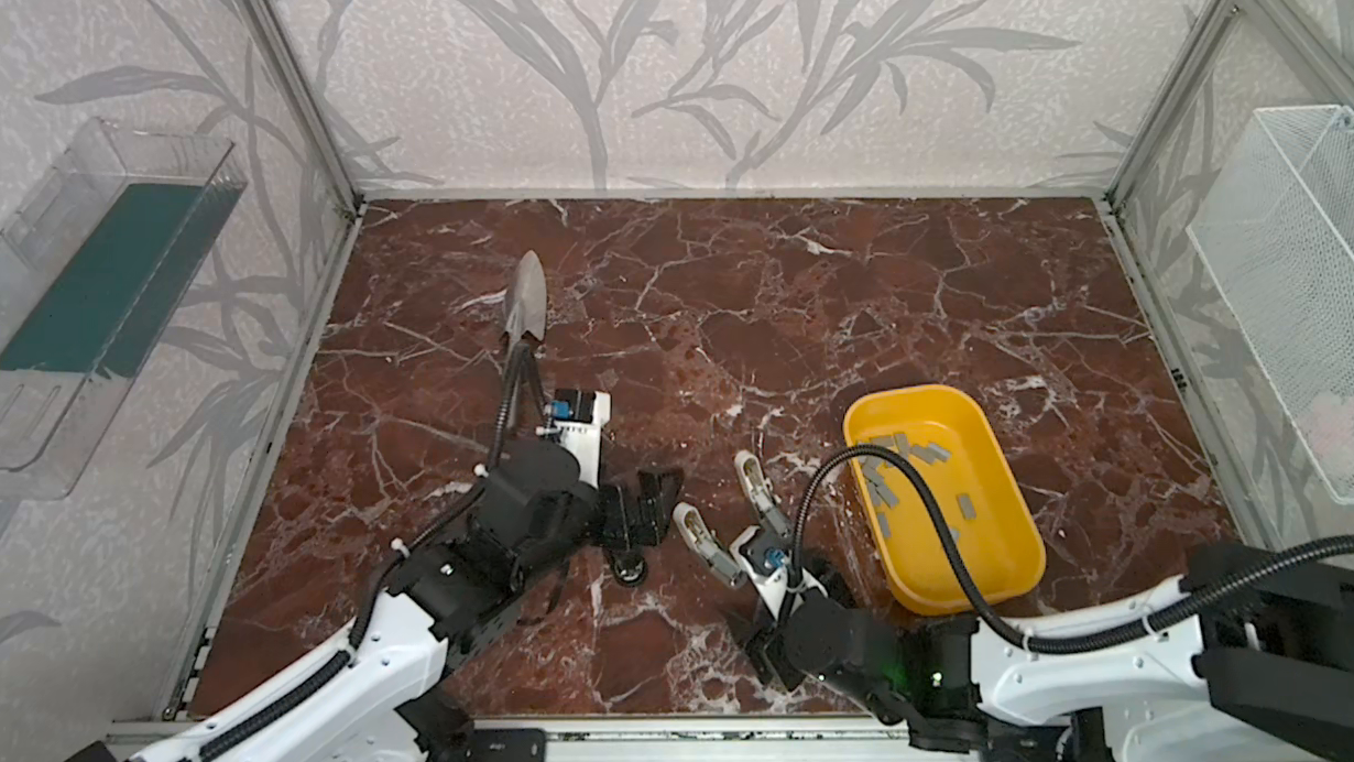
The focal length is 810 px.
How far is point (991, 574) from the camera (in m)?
0.881
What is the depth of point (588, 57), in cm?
109.5
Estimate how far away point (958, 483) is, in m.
0.945
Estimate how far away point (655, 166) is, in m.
1.247
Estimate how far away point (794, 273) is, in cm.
114.6
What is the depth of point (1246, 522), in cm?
95.3
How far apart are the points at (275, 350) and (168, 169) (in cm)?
30.3
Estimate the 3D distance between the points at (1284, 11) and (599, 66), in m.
0.823
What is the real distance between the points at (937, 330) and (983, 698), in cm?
56.5
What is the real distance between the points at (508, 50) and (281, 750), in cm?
84.0
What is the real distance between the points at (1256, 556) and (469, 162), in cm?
106.9
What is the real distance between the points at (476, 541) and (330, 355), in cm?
54.0
